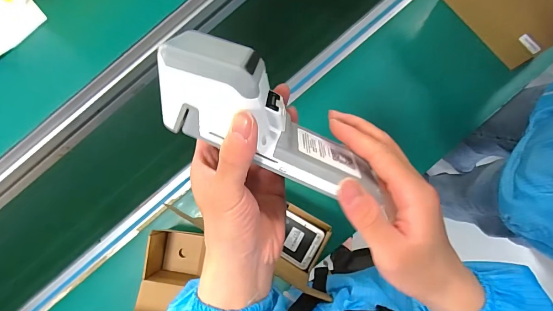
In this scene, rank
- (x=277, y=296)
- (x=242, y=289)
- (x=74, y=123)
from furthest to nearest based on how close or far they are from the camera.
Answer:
(x=74, y=123) → (x=277, y=296) → (x=242, y=289)

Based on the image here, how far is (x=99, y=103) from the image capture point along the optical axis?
35.8 cm

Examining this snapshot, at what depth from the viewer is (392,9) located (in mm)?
735

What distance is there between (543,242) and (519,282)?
273 millimetres

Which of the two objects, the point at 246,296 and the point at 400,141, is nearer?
the point at 246,296

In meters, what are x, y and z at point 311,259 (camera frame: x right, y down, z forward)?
(0.065, 0.193, 0.608)

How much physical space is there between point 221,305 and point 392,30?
679 mm

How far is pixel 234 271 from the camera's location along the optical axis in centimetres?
26.0

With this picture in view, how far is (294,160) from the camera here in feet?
0.819

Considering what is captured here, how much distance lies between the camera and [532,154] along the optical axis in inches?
19.30

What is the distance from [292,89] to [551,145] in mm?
460

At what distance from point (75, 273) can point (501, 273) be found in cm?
81.9

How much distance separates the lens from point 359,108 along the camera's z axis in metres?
0.705

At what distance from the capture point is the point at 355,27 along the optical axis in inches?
29.29

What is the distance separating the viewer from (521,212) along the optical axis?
492 mm

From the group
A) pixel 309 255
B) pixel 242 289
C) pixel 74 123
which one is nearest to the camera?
pixel 242 289

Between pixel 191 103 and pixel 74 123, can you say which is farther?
pixel 74 123

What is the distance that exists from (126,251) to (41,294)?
242mm

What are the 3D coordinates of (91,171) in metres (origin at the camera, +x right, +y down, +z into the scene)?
(-0.406, 0.035, 0.722)

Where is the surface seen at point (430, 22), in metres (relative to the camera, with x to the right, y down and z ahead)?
(0.331, -0.285, 0.705)

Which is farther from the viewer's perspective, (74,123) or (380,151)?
(74,123)

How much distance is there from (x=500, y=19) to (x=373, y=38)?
0.236 meters

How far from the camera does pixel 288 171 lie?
0.812ft
